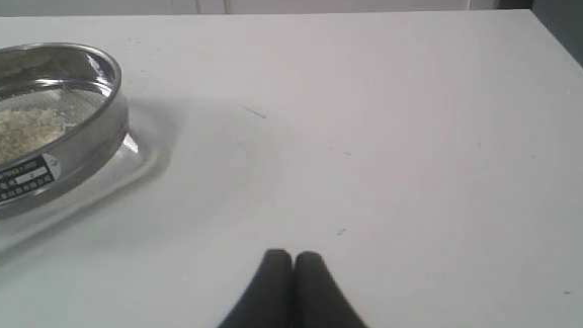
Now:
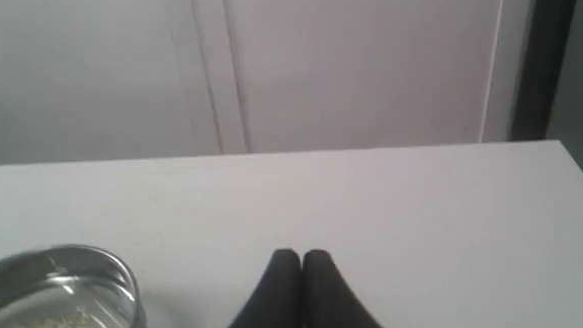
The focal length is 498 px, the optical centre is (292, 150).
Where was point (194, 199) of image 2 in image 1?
[179, 45]
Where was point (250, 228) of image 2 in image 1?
[232, 64]
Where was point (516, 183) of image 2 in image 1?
[490, 38]
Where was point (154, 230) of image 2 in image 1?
[139, 64]
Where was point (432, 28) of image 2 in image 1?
out of view
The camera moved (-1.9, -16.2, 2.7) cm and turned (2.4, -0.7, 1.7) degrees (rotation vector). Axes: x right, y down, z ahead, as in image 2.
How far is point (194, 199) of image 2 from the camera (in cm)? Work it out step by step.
In image 1: (179, 45)
Lens distortion: small
With the camera's turn undone = (179, 45) rotated by (-2.4, 0.7, -1.7) degrees = (184, 70)
Parallax in y = 70 - 199 = -129 px
Pixels from centre = 70 - 150 = -80 px
Depth = (focal length · move down - pixels from centre · move ahead) / parallax = (498 · (-16.2) - (-80) · 2.7) / (-129) = (-8067.6 - (-216)) / (-129) = -7851.6 / (-129) = 60.9 cm
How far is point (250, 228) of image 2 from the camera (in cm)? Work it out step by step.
In image 1: (232, 64)
Lens distortion: small
With the camera's turn undone = (232, 64) rotated by (-2.4, 0.7, -1.7) degrees = (236, 87)
Parallax in y = 87 - 228 = -141 px
Pixels from centre = 87 - 150 = -63 px
Depth = (focal length · move down - pixels from centre · move ahead) / parallax = (498 · (-16.2) - (-63) · 2.7) / (-141) = (-8067.6 - (-170.1)) / (-141) = -7897.5 / (-141) = 56.0 cm
